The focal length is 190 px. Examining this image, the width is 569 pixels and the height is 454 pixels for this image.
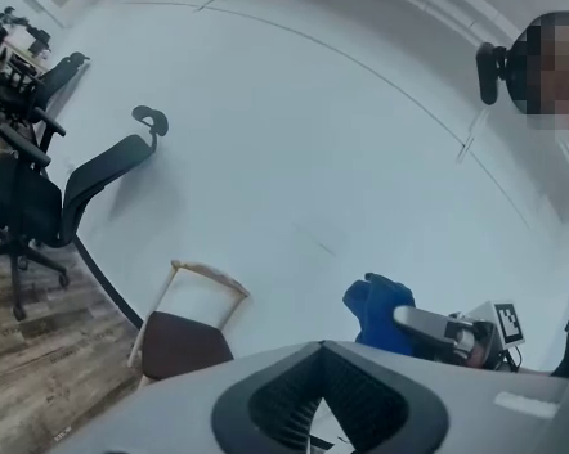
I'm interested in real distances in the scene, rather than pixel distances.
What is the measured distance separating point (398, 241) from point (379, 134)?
0.623 meters

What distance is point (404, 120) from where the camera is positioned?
3.249 ft

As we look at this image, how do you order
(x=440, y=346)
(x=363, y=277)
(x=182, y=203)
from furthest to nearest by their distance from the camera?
1. (x=182, y=203)
2. (x=363, y=277)
3. (x=440, y=346)

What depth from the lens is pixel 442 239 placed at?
88.2cm

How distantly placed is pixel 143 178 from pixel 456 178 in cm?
193.2

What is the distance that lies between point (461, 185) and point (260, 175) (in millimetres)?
1203

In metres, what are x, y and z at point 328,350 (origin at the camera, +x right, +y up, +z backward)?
(0.022, -0.066, -0.090)

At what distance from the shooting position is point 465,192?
0.897 metres

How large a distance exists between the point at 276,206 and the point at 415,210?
75.4 cm

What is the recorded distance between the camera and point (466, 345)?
13.5cm

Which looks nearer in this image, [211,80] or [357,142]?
[357,142]

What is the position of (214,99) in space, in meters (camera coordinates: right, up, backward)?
(-0.457, 0.806, -1.124)

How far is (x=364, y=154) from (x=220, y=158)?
789 millimetres

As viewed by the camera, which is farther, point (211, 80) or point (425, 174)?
point (211, 80)

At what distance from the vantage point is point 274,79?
1.100m

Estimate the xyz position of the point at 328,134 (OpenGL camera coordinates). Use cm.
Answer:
(23.3, 51.8, -101.7)

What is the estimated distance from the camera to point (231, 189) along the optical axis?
1032 millimetres

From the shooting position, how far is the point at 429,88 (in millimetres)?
1006

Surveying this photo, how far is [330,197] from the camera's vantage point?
97.2 centimetres

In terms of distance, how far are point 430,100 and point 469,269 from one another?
1.153 m

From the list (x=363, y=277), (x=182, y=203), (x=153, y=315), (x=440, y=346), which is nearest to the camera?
(x=440, y=346)

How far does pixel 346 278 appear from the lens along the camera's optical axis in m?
0.915

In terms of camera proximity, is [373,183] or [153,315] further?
[373,183]
